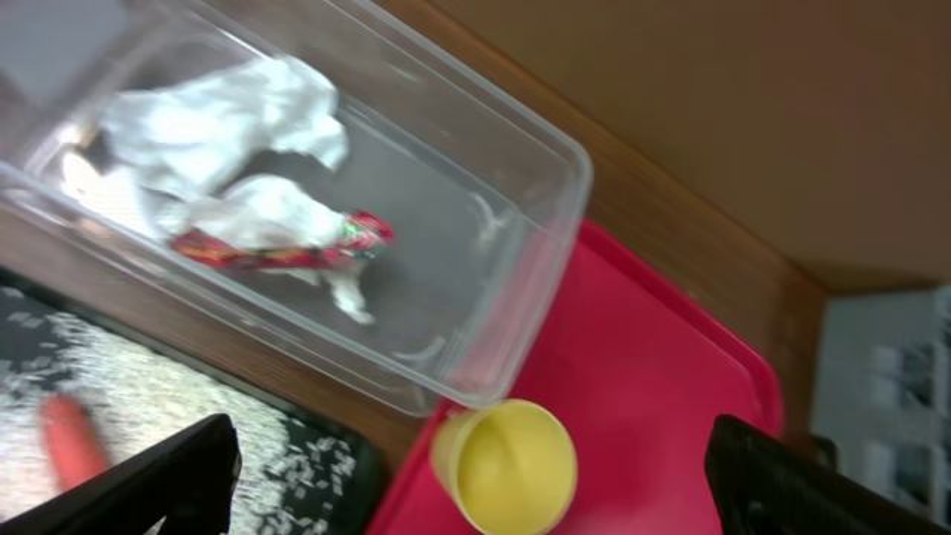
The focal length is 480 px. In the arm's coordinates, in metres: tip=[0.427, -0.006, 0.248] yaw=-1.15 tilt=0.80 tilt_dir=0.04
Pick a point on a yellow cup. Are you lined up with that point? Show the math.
Yellow cup: pixel (502, 458)
Where the gripper would land if it went straight down: (336, 413)
Error right in the picture ≈ 0.109 m
Error up in the picture ≈ -0.028 m
Picture right, in the arm's axes = (cos(yaw), sin(yaw)) = (cos(-1.15), sin(-1.15)) = (0.408, -0.913)
Picture up, in the arm's axes = (-sin(yaw), cos(yaw)) = (0.913, 0.408)
Move = error right × picture right + error up × picture up = 0.109 × (0.408, -0.913) + (-0.028) × (0.913, 0.408) = (0.019, -0.111) m
Target = tip + move = (0.427, -0.006) + (0.019, -0.111) = (0.446, -0.117) m
Distance to move = √(0.019² + (-0.111)²) = 0.113 m
Lined up (within 0.02 m)? 0.113 ≥ 0.02, so no
